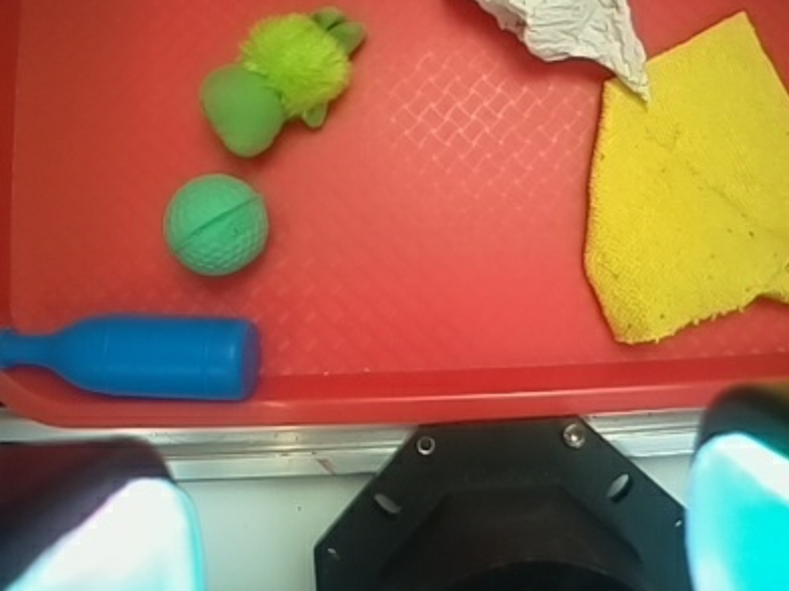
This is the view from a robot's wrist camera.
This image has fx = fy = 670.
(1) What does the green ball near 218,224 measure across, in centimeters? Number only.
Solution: 3.8
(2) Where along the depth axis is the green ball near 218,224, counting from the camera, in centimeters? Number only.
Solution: 24.8
